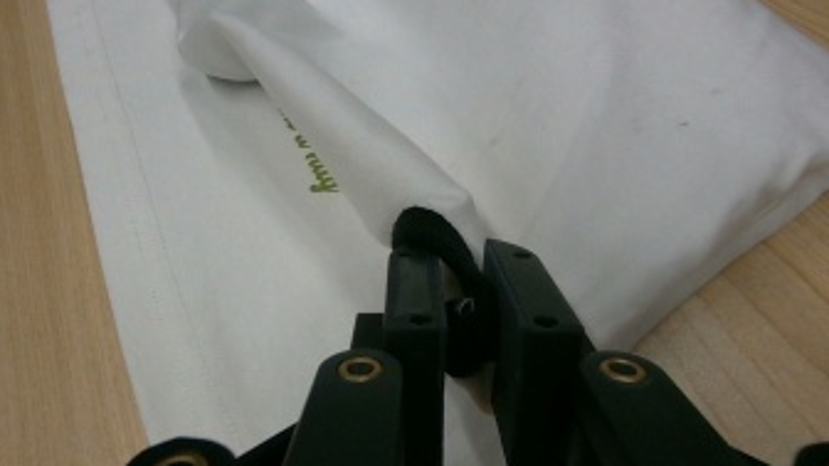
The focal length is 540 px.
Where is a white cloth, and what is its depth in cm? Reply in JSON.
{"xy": [571, 97], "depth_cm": 14.7}
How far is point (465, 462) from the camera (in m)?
0.09
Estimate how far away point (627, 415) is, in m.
0.06
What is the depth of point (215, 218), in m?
0.16
